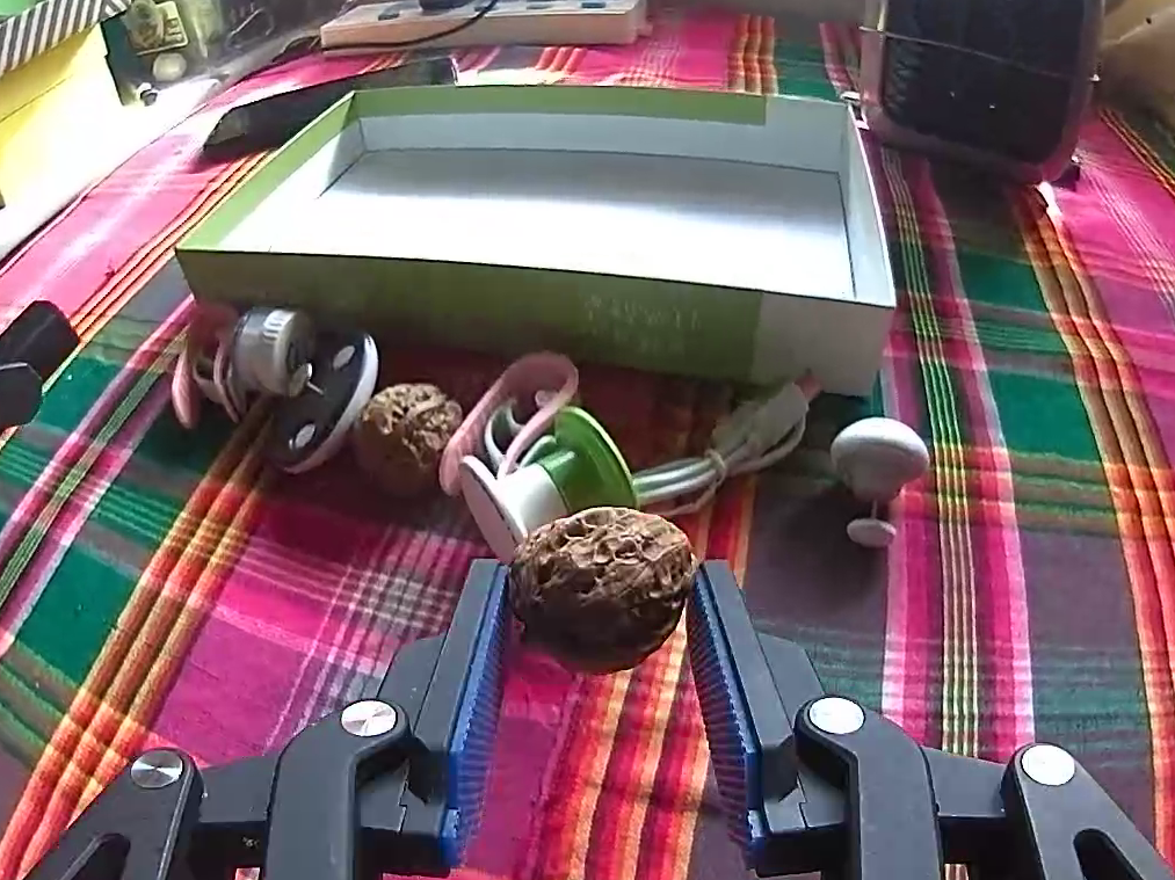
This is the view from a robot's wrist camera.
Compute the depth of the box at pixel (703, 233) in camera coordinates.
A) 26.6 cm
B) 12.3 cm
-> A)
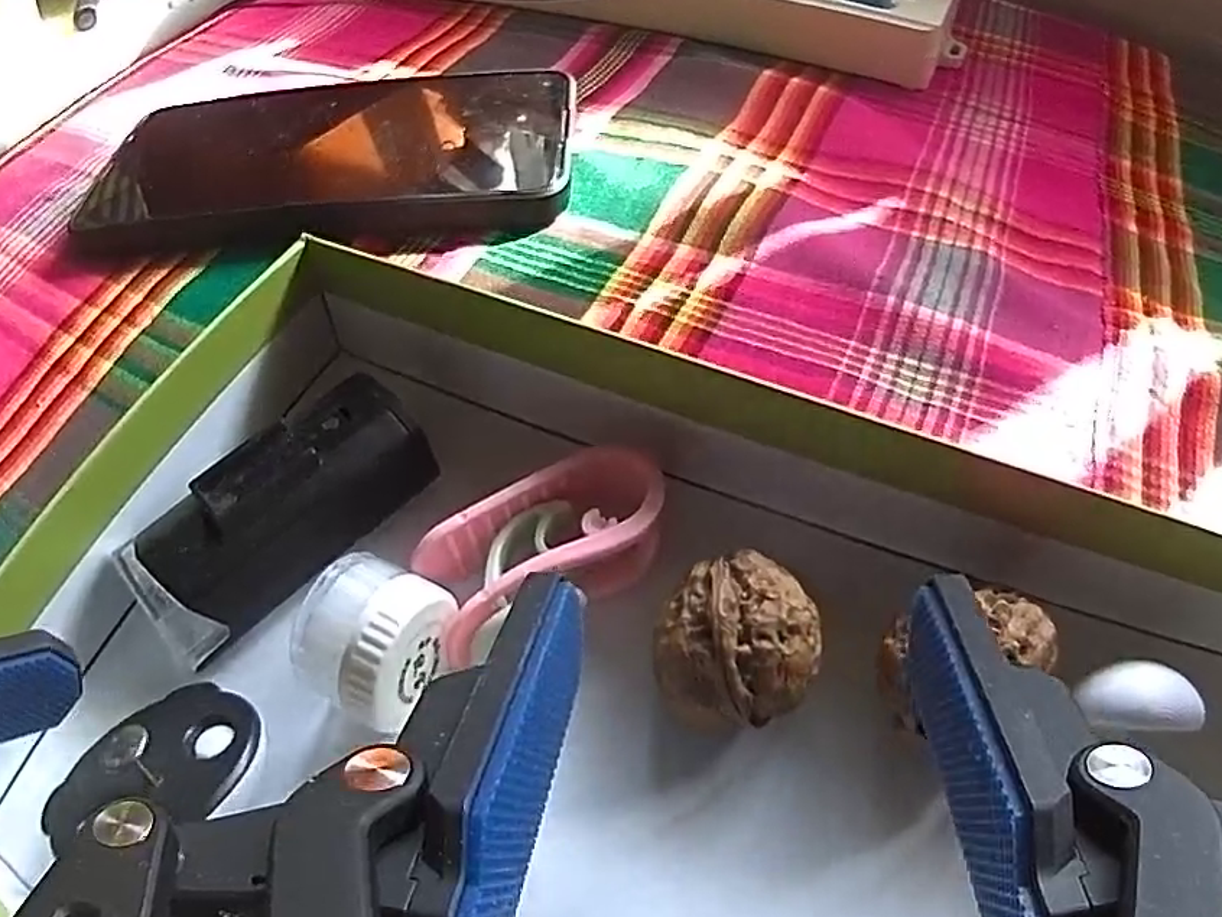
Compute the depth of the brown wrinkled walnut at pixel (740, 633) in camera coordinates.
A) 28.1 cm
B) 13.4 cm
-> B)
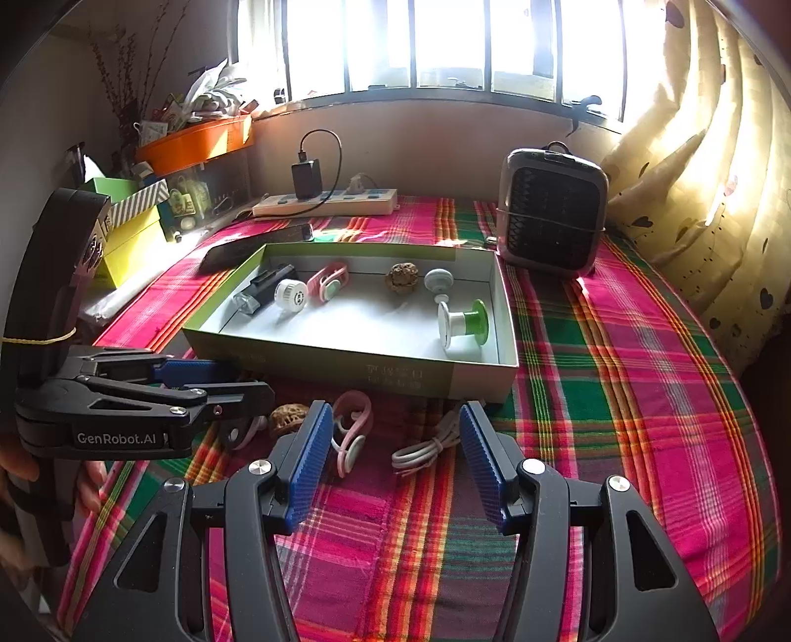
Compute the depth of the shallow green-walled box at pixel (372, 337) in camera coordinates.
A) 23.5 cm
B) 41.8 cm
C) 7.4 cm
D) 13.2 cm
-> A)
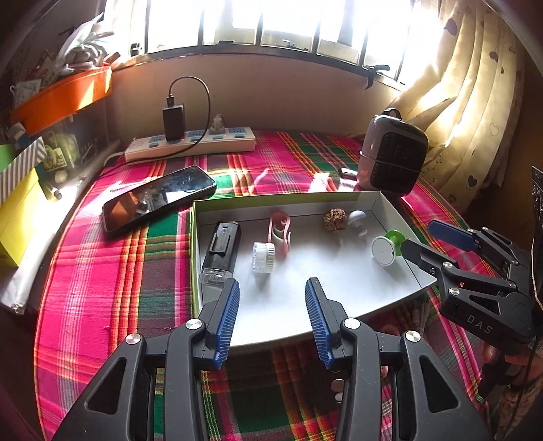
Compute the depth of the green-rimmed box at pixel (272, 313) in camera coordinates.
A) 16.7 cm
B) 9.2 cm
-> A)
